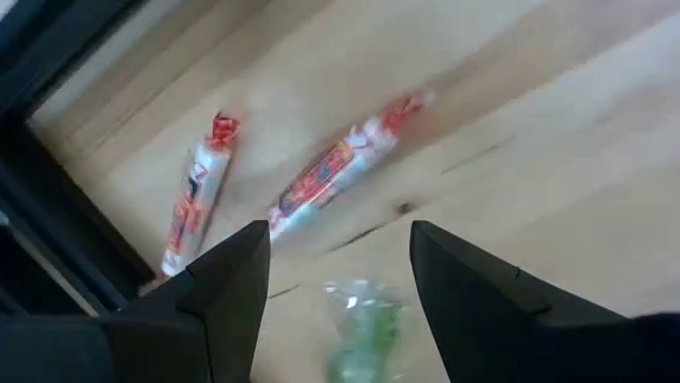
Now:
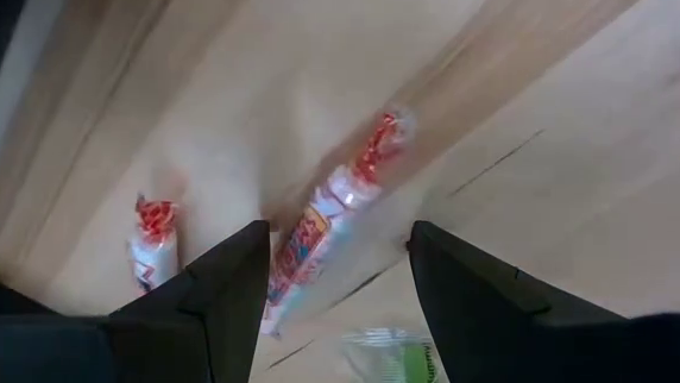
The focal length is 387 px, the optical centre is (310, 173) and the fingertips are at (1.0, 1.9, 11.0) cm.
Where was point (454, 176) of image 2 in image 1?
[450, 156]
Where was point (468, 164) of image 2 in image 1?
[463, 146]
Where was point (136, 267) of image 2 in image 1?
[193, 167]
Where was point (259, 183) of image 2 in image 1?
[308, 123]
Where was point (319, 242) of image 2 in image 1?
[340, 168]
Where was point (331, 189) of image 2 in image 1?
[363, 128]
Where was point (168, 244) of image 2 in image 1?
[225, 155]
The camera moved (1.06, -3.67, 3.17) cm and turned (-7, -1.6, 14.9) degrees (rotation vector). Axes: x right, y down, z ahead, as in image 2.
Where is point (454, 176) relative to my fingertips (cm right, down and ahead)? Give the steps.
Same point in image 1: (450, 156)
Lens distortion: small
With the camera's turn undone = (450, 156) rotated by (7, 1.6, -14.9) degrees = (449, 70)
Disparity in y = 70 - 176 = -106 px
Pixels from centre = 70 - 173 = -103 px
Depth = (focal length · move down - pixels from centre · move ahead) / disparity = (387 · (-3.67) - (-103) · 3.17) / (-106) = (-1420.29 - (-326.51)) / (-106) = -1093.78 / (-106) = 10.3 cm
Right of the camera = (x - centre x) · depth / focal length = (454 - 310) · 10.3 / 387 = 3.8 cm
Down from the camera = (y - centre y) · depth / focal length = (176 - 173) · 10.3 / 387 = 0.1 cm
From the fingertips = (right, down, depth) - fingertips = (3.8, 0.1, 10.3) - (1.0, 1.9, 11.0) = (2.8, -1.8, -0.7) cm
Between the fingers? no
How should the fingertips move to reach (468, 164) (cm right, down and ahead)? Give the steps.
Same point in image 1: (463, 146)
Lens distortion: small
With the camera's turn undone = (463, 146) rotated by (7, 1.6, -14.9) degrees = (460, 56)
Disparity in y = 56 - 164 = -108 px
Pixels from centre = 56 - 173 = -117 px
Depth = (focal length · move down - pixels from centre · move ahead) / disparity = (387 · (-3.67) - (-117) · 3.17) / (-108) = (-1420.29 - (-370.89)) / (-108) = -1049.4 / (-108) = 9.7 cm
Right of the camera = (x - centre x) · depth / focal length = (468 - 310) · 9.7 / 387 = 4.0 cm
Down from the camera = (y - centre y) · depth / focal length = (164 - 173) · 9.7 / 387 = -0.2 cm
From the fingertips = (right, down, depth) - fingertips = (4.0, -0.2, 9.7) - (1.0, 1.9, 11.0) = (3.0, -2.1, -1.3) cm
Between the fingers? no
